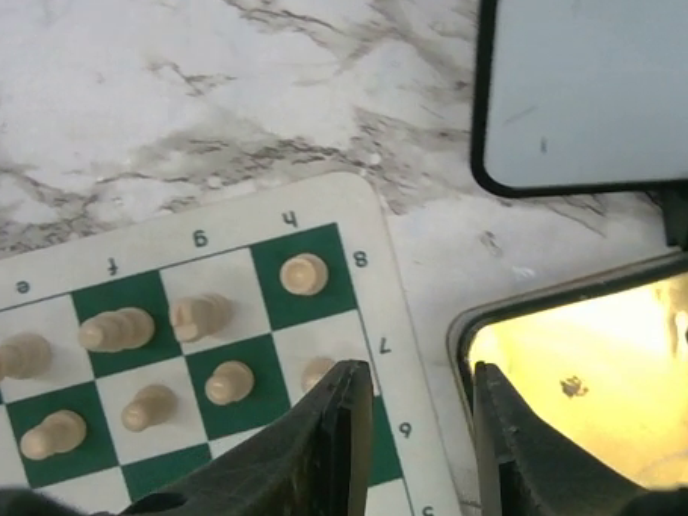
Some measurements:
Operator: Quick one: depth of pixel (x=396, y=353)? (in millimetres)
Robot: ~274 millimetres.
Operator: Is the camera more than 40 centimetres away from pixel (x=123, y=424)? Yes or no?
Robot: No.
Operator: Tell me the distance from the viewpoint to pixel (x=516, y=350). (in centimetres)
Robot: ~26.8 centimetres.
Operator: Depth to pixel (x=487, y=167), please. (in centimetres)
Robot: ~24.1 centimetres.
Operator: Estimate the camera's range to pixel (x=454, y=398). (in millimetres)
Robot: ~273 millimetres.
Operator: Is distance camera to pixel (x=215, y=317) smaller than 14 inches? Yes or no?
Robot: Yes.
